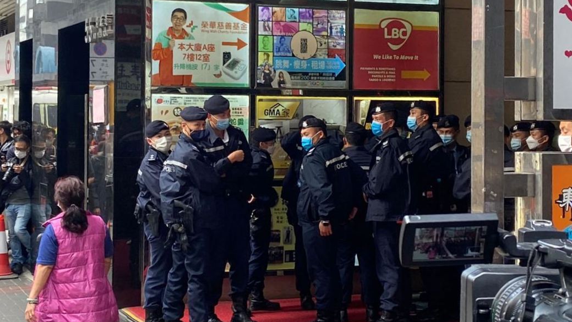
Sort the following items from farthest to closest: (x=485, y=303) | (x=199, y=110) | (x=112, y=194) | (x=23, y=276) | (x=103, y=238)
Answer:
(x=23, y=276)
(x=112, y=194)
(x=199, y=110)
(x=103, y=238)
(x=485, y=303)

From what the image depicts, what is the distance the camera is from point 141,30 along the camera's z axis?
884cm

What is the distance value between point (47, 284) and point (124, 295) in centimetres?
310

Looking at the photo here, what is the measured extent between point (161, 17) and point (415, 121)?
2735mm

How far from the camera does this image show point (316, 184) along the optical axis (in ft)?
24.7

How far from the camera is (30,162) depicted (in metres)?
12.7

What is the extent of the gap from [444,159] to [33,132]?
669 cm

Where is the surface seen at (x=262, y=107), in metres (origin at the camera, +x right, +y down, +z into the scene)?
(-0.25, -0.57, 9.13)

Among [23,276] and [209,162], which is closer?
[209,162]

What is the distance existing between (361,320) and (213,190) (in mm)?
2248

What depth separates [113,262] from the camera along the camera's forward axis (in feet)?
29.2

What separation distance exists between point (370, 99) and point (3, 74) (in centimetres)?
1669

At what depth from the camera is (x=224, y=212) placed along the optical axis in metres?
7.50

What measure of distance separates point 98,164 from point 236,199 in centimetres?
247

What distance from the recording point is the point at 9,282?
39.8 ft

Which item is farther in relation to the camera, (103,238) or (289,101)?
(289,101)

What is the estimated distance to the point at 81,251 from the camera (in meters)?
5.98

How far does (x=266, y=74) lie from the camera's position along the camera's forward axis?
30.1 ft

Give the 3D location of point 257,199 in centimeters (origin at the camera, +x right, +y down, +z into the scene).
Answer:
(-28, 38, 853)

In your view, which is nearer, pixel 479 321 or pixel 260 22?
pixel 479 321

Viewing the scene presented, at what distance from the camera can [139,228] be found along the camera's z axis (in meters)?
8.95

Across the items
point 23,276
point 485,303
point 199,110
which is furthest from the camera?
point 23,276

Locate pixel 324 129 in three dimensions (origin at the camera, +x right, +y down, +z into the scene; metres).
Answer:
(0.35, -0.29, 7.89)
